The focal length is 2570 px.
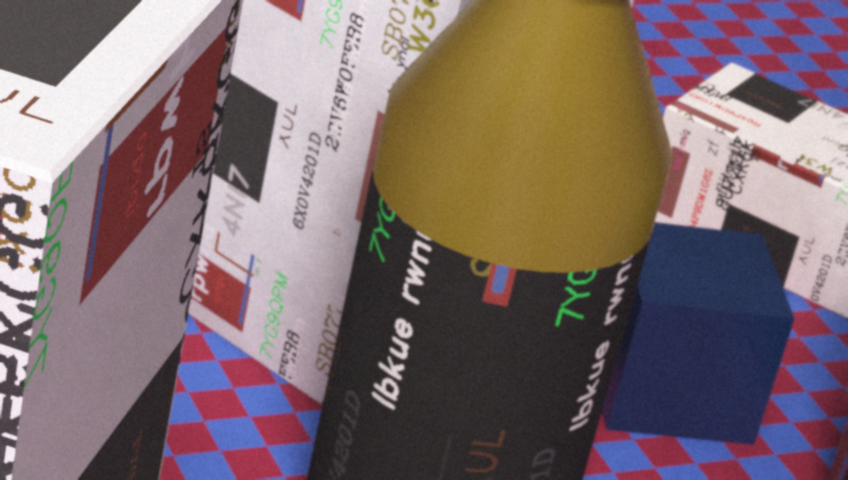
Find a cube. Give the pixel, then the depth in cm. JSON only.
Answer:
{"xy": [700, 338], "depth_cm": 64.8}

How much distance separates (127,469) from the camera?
1.217ft

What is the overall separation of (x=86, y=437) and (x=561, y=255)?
7.71 inches

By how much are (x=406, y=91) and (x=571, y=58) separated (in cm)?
3.8

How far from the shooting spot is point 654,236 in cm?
66.9

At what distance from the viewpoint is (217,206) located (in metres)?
0.65

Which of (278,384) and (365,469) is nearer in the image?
(365,469)

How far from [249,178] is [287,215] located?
0.047 ft

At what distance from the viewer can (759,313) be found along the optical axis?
0.65m

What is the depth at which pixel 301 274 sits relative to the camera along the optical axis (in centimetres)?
63.6

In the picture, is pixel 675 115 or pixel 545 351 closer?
pixel 545 351

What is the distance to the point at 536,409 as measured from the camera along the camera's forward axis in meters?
0.54

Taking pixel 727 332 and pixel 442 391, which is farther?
pixel 727 332

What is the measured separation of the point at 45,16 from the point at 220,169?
12.58 inches

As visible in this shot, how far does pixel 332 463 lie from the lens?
0.57 m

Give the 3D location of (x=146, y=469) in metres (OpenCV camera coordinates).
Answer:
(-0.041, 0.034, 0.382)

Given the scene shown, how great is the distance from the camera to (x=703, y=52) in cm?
86.2

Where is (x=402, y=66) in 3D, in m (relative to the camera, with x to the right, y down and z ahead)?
(-0.005, -0.040, 0.593)
